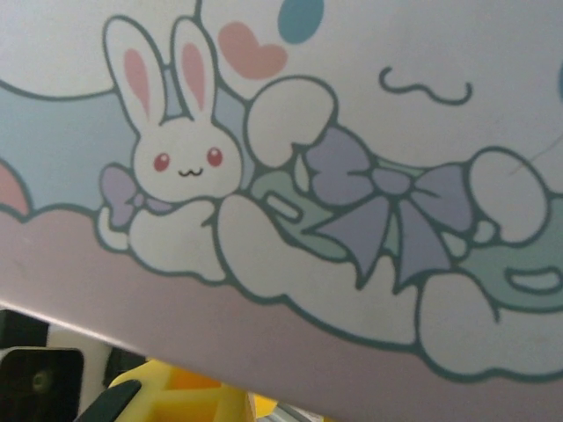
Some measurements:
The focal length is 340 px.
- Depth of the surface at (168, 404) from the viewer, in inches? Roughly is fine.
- 2 in
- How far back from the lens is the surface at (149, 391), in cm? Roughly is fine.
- 6 cm
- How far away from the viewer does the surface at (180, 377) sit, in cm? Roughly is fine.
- 6 cm
